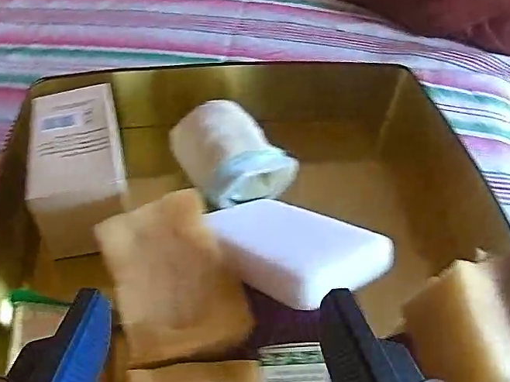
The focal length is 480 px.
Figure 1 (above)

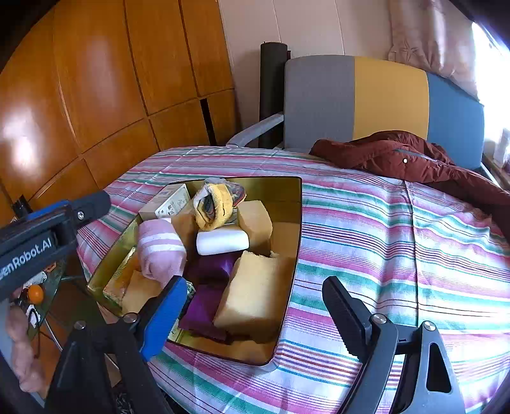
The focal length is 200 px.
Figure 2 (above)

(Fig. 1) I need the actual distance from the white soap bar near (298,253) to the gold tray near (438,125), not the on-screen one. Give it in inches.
6.2 inches
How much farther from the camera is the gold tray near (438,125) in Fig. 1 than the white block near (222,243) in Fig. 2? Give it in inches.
3.1 inches
